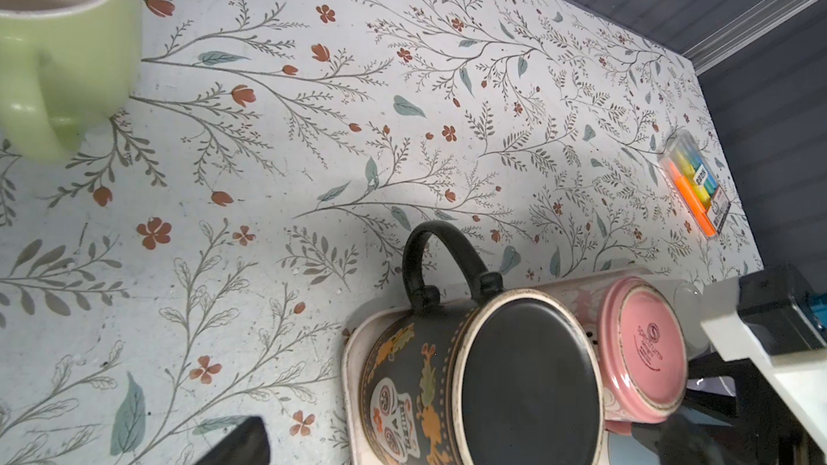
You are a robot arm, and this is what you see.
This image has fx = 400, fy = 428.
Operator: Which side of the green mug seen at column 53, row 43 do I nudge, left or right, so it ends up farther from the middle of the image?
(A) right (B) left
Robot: (A)
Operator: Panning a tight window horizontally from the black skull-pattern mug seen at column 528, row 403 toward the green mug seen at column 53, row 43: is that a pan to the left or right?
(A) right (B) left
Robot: (B)
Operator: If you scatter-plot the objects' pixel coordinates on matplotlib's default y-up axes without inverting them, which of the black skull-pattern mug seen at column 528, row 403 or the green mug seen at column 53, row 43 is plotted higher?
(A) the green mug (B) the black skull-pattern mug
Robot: (B)
